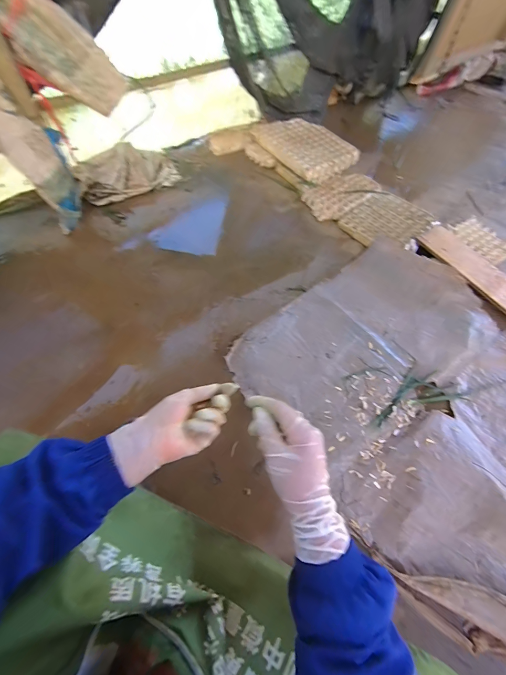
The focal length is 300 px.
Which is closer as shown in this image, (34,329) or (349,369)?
(349,369)

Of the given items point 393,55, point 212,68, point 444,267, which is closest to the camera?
point 444,267

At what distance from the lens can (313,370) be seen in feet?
3.061

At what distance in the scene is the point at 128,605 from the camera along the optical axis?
0.335 meters

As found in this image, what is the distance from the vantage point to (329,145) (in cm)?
138.6

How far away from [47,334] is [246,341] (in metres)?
1.135

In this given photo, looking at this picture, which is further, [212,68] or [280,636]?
[212,68]

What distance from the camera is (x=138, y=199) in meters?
1.288

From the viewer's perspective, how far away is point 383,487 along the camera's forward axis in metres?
0.781

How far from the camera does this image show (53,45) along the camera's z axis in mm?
890

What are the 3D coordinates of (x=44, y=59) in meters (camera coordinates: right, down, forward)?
(-0.619, -0.825, 0.899)

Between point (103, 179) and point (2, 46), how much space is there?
432 millimetres

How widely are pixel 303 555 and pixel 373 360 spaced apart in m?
0.783

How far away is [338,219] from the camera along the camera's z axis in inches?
49.60

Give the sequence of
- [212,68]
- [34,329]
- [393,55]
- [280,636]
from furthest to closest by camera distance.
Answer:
[393,55] → [34,329] → [212,68] → [280,636]

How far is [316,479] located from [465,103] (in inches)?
98.06

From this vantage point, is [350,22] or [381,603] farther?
[350,22]

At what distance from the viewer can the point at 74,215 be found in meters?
1.146

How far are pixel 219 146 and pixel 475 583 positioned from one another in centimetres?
181.5

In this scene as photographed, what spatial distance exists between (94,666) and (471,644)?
73.3 cm

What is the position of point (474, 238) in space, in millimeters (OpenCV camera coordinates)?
(917, -412, 1255)

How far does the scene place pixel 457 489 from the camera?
2.485ft

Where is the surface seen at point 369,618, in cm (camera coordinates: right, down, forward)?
(9.5, 22.8, 24.6)
